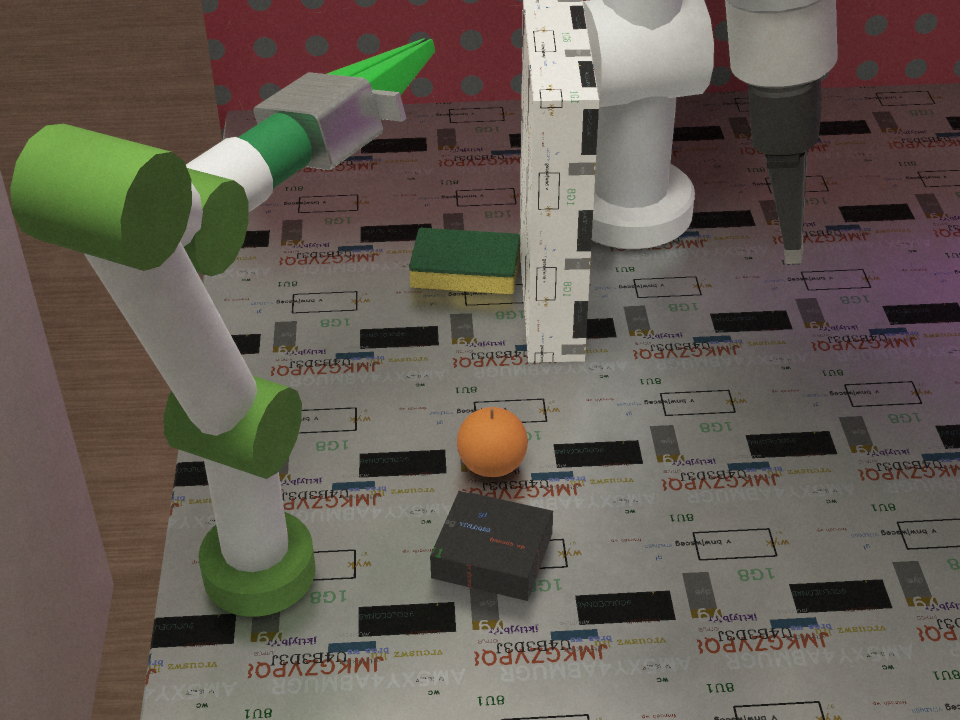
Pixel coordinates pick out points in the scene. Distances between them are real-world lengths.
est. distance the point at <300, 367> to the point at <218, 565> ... 0.9 feet
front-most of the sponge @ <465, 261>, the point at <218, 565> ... the point at <218, 565>
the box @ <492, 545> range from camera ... 3.7 feet
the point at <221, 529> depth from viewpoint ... 3.5 feet
